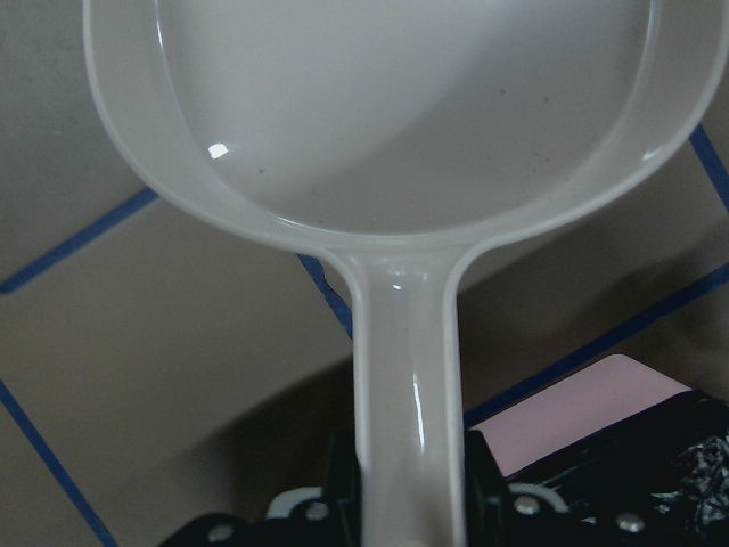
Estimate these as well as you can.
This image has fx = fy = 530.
Q1. Range to the surface at (268,235)?
A1. 17.4 cm

Q2. How far is the surface at (370,120) from me, looking through this camera?
A2. 22.0 cm

Q3. distance from camera to the surface at (146,106)?
A3. 20.4 cm

Q4. Which object has the greater depth, the surface at (14,496) or the surface at (464,148)?
A4. The surface at (14,496)

Q5. Figure out the depth difference between the surface at (113,410) and the closer surface at (360,209)
A5. 13.3 cm

